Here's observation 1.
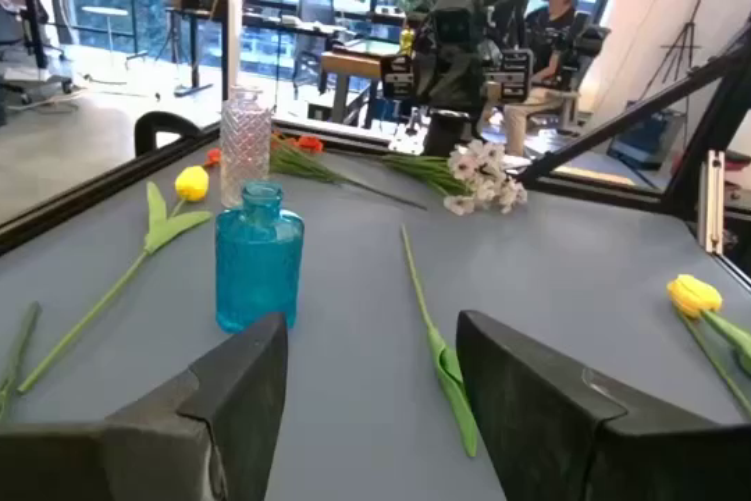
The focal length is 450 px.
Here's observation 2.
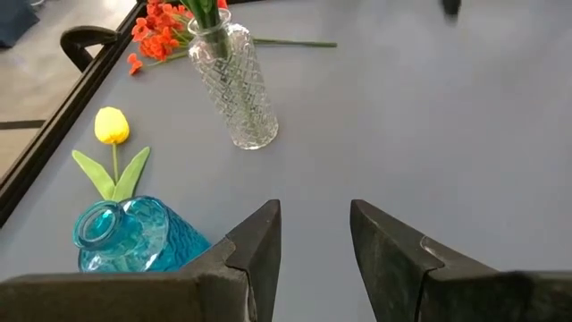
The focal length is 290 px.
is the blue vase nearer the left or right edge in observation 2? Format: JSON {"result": "left"}
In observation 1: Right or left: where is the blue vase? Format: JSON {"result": "left"}
